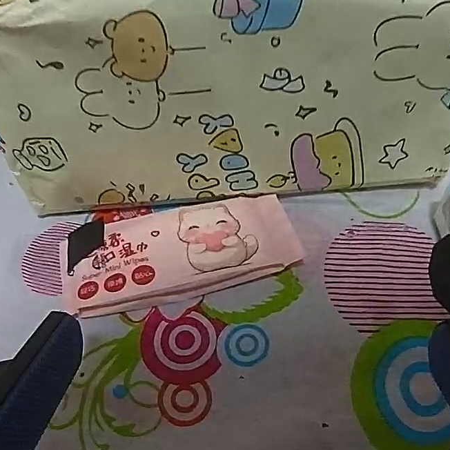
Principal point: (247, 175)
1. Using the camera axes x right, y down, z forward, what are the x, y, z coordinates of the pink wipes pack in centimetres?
(-2.2, 2.0, 15.2)
